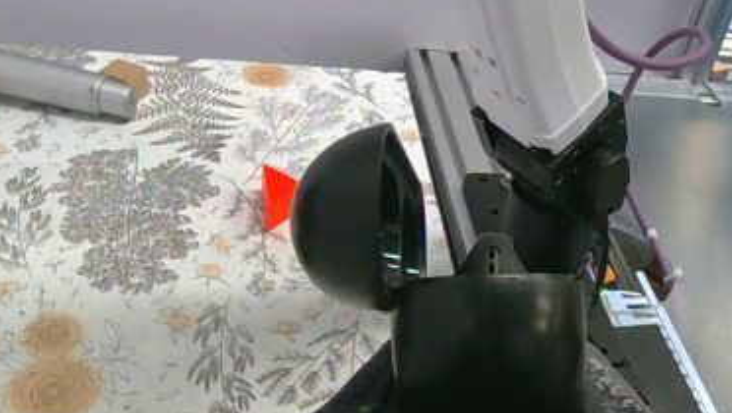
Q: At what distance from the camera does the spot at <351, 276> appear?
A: 10.4 cm
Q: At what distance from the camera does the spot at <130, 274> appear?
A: 54.7 cm
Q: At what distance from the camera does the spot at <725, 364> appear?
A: 52.3 cm
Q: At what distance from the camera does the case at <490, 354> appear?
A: 9.3 cm
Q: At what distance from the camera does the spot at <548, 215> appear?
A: 51.6 cm
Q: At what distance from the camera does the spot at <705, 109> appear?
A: 80.4 cm
